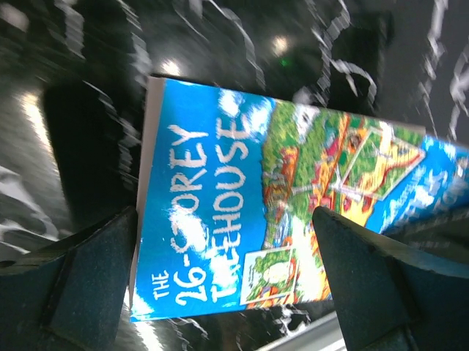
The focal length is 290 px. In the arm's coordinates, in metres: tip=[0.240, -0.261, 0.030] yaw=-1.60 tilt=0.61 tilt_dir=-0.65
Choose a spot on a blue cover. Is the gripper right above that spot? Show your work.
Blue cover: pixel (220, 183)
Where the gripper would land: (231, 214)
Gap right in the picture ≈ -0.006 m
Gap up in the picture ≈ 0.019 m
Picture right, in the arm's axes = (cos(yaw), sin(yaw)) = (cos(-1.60), sin(-1.60)) = (-0.029, -1.000)
Picture up, in the arm's axes = (-sin(yaw), cos(yaw)) = (1.000, -0.029)
Move = gap right × picture right + gap up × picture up = -0.006 × (-0.029, -1.000) + 0.019 × (1.000, -0.029) = (0.019, 0.005) m
Goal = tip + move = (0.240, -0.261) + (0.019, 0.005) = (0.259, -0.256) m
Distance to move = √(0.019² + 0.005²) = 0.01965 m
Lined up (within 0.02 m)? 0.01965 < 0.02, so yes
